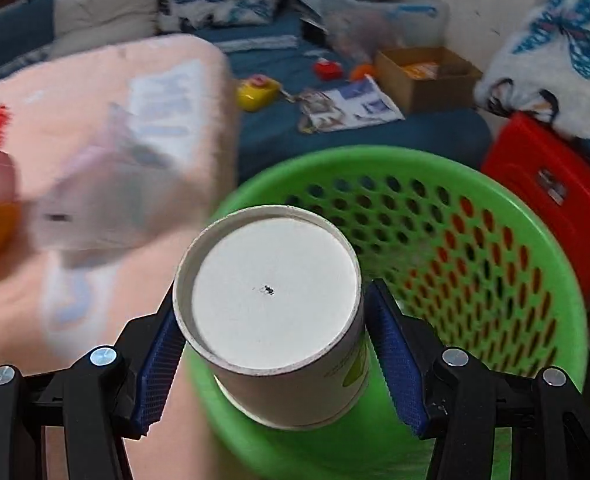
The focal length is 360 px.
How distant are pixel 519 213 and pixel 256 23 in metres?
1.553

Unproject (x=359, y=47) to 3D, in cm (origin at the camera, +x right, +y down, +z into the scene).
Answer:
(20.3, -57.6, 96.9)

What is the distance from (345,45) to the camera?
1.030 metres

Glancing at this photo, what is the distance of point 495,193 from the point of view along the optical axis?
0.261 meters

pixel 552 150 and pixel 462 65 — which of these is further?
pixel 462 65

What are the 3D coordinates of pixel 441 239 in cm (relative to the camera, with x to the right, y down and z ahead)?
(13.7, 0.2, 31.9)

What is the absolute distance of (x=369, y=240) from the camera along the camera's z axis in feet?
1.136

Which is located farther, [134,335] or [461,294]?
[461,294]

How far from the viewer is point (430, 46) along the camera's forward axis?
96.2 centimetres

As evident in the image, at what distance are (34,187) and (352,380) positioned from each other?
1.016 ft

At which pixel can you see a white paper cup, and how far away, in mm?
[273,290], 98 mm

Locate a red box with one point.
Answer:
(562, 191)

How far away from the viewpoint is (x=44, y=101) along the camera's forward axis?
38.1 cm

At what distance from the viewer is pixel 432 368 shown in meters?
0.076

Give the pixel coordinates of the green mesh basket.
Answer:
[480, 285]

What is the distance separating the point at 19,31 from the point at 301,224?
2.216m

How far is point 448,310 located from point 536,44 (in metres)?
0.487

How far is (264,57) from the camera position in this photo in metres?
1.137

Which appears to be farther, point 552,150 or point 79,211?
point 552,150

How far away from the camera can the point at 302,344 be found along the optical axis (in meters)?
0.086
